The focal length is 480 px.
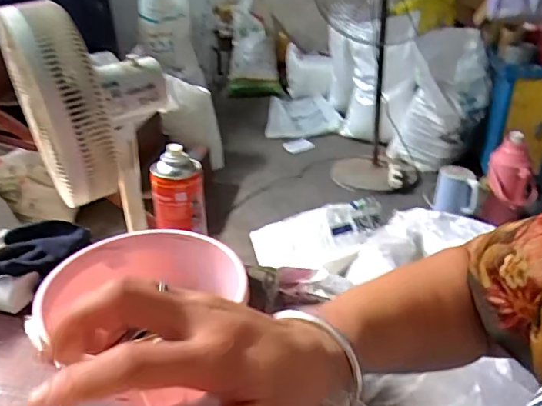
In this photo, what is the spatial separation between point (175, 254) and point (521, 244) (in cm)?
40.4

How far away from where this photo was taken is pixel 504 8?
75.66 inches

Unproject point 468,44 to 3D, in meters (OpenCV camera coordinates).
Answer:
(0.938, -0.755, 2.377)

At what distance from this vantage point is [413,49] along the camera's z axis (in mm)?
2291

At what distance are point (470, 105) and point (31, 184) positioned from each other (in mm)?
2055

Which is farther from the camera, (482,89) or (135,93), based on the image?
(482,89)

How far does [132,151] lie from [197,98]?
4.737 ft

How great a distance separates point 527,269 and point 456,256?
8.4 cm

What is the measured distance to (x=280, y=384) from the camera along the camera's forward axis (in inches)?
9.65

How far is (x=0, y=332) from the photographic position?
0.647 meters

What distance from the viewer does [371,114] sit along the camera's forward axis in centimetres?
266.3

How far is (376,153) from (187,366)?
8.123ft

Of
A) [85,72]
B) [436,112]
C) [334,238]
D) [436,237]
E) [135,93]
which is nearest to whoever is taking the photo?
[85,72]

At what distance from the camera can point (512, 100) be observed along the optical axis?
219.2 centimetres

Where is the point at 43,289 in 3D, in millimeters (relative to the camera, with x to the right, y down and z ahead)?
(-242, 92, 501)

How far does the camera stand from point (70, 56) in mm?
741

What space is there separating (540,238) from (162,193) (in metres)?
0.430

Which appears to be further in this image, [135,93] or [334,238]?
[334,238]

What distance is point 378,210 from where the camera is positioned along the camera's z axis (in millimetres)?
1796

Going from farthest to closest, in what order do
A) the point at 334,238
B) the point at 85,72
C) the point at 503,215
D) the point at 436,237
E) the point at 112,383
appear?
the point at 503,215 → the point at 334,238 → the point at 436,237 → the point at 85,72 → the point at 112,383

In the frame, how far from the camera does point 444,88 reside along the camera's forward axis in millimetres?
2358

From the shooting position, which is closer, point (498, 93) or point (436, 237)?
point (436, 237)

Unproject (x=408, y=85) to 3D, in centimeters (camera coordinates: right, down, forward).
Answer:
(74.6, -64.1, 269.6)
